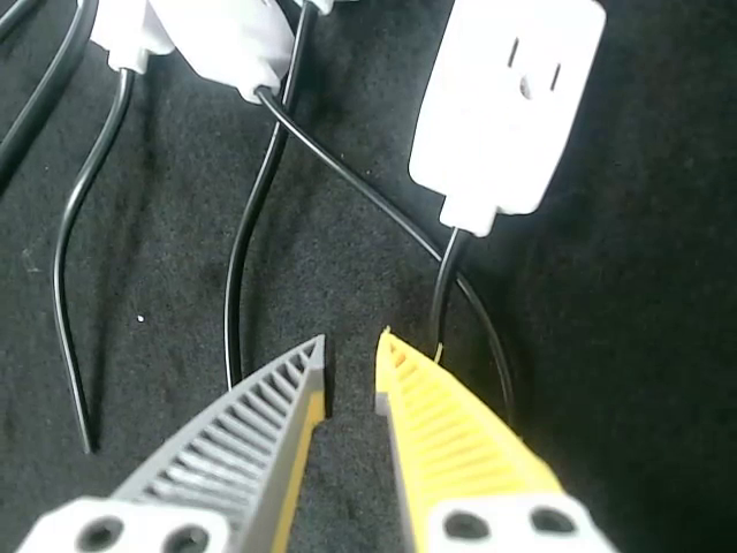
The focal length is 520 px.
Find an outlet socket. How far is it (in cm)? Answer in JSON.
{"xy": [507, 104], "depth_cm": 11.8}
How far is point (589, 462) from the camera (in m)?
0.130
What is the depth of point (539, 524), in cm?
7.5
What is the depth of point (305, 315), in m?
0.155
